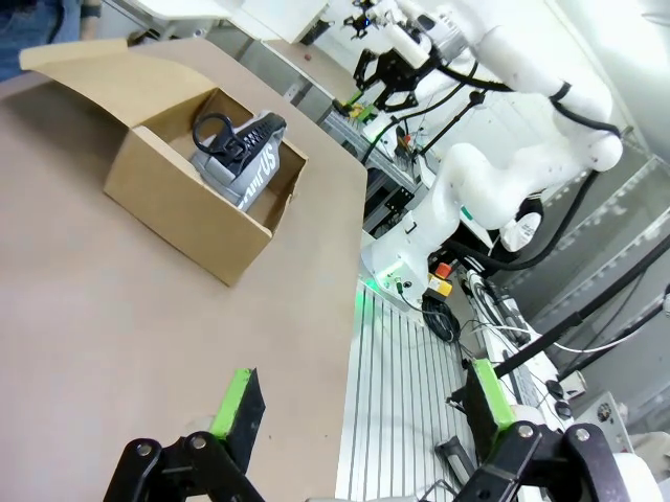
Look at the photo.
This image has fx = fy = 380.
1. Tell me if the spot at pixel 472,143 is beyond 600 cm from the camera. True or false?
false
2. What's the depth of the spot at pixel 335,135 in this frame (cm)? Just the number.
175.9
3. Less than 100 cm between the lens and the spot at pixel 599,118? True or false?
true
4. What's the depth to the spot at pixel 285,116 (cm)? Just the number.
84.9
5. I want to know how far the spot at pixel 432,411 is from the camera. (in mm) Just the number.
773
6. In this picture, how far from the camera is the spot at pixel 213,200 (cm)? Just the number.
35.1
